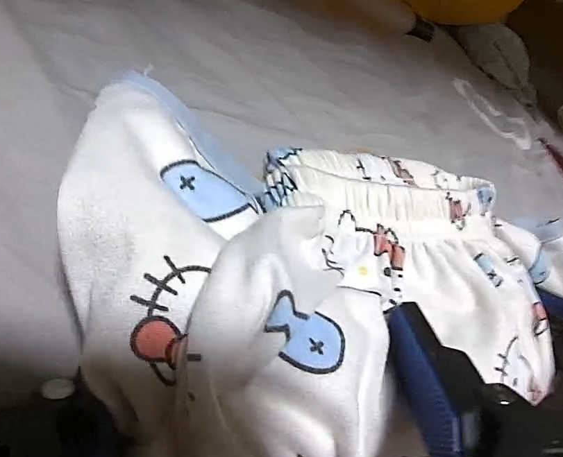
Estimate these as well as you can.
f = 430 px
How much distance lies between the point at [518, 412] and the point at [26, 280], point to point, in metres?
about 0.118 m

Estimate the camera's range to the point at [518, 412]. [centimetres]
about 7.0 cm

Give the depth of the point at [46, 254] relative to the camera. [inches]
about 4.0 in

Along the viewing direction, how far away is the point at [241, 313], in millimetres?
about 83 mm

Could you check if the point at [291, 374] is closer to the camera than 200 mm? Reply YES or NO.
YES

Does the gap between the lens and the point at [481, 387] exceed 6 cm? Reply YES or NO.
YES

